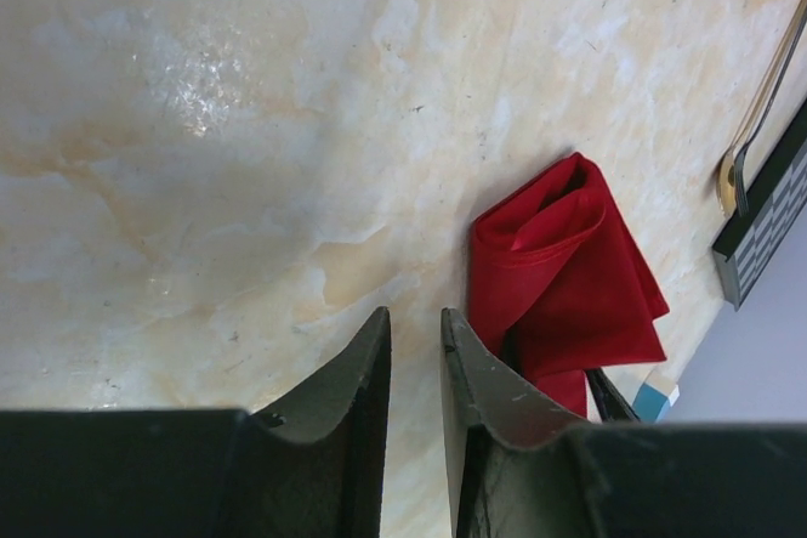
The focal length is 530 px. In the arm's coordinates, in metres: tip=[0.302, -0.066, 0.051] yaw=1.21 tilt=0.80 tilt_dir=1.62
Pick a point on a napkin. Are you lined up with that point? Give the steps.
Napkin: pixel (561, 266)
Going straight down, the gripper lands at: (336, 266)
Gap right in the image ≈ 0.093 m
Gap up in the image ≈ -0.029 m
Image right, in the arm's axes = (cos(yaw), sin(yaw)) = (cos(1.21), sin(1.21)) = (0.353, 0.936)
Image up, in the arm's axes = (-sin(yaw), cos(yaw)) = (-0.936, 0.353)
Move = gap right × image right + gap up × image up = 0.093 × (0.353, 0.936) + (-0.029) × (-0.936, 0.353) = (0.060, 0.077) m
New position = tip + move = (0.302, -0.066) + (0.060, 0.077) = (0.362, 0.011) m
Distance to move = √(0.060² + 0.077²) = 0.098 m
Lined up (within 0.02 m)? 0.098 ≥ 0.02, so no
